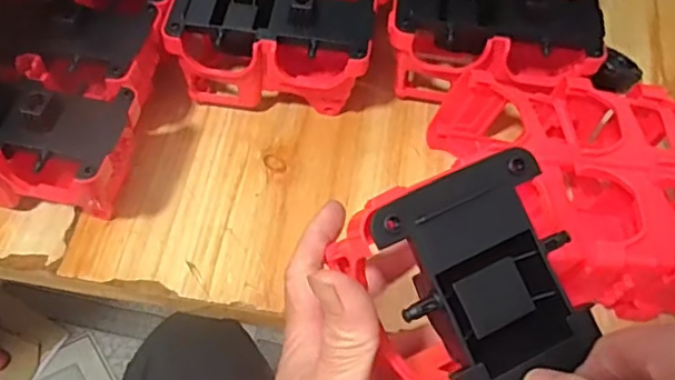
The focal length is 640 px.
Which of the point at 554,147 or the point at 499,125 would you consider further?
the point at 499,125

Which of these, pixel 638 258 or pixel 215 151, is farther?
pixel 215 151

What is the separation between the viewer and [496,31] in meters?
0.480

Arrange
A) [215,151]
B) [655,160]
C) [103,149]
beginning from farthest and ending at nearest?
[215,151] > [655,160] > [103,149]

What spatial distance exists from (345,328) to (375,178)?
0.919 ft

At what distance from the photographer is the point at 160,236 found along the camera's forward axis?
1.500 feet

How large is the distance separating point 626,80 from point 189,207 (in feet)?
1.220

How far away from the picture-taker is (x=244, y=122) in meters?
0.518

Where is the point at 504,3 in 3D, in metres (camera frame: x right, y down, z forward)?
(0.122, -0.138, 0.483)

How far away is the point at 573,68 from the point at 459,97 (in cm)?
8.1

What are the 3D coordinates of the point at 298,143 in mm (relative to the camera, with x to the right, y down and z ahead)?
(-32, -37, 512)

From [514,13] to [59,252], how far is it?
0.370 m

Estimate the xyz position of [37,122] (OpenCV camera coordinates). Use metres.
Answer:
(-0.191, -0.043, 0.389)

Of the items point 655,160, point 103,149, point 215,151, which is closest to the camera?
point 103,149

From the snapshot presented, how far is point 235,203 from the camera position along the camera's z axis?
18.76 inches

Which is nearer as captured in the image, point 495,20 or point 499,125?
point 495,20

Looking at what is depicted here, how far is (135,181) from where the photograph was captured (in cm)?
47.9

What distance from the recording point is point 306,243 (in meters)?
0.303

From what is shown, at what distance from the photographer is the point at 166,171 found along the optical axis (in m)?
0.487

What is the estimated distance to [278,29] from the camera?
0.458 meters

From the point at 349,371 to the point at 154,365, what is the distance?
0.316m

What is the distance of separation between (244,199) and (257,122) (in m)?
0.075

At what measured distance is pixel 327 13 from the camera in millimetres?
468
